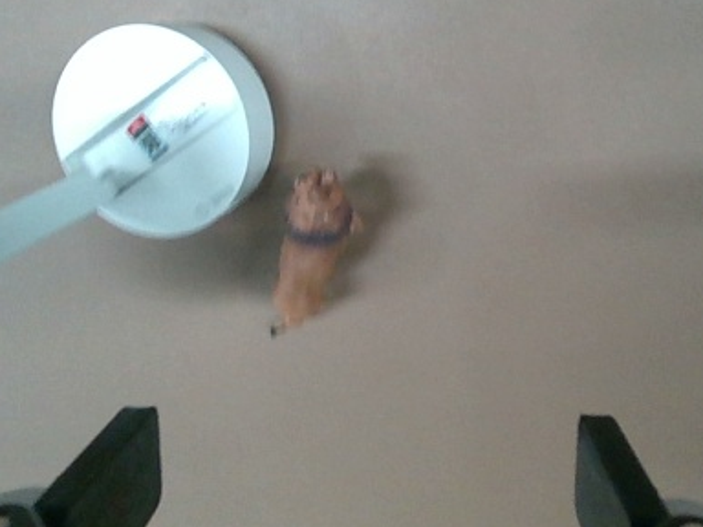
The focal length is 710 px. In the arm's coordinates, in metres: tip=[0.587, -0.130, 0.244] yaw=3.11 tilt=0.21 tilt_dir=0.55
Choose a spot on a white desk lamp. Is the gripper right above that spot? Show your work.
White desk lamp: at (162, 116)
Where the gripper would land: (471, 210)
Gap right in the image ≈ -0.170 m
Gap up in the image ≈ 0.056 m
Image right, in the arm's axes = (cos(yaw), sin(yaw)) = (cos(3.11), sin(3.11)) = (-1.000, 0.032)
Image up, in the arm's axes = (-sin(yaw), cos(yaw)) = (-0.032, -1.000)
Move = gap right × image right + gap up × image up = -0.170 × (-1.000, 0.032) + 0.056 × (-0.032, -1.000) = (0.168, -0.061) m
New position = tip + move = (0.587, -0.130) + (0.168, -0.061) = (0.755, -0.191) m
Distance to move = √(0.168² + (-0.061)²) = 0.179 m
Lined up (within 0.02 m)? 0.179 ≥ 0.02, so no
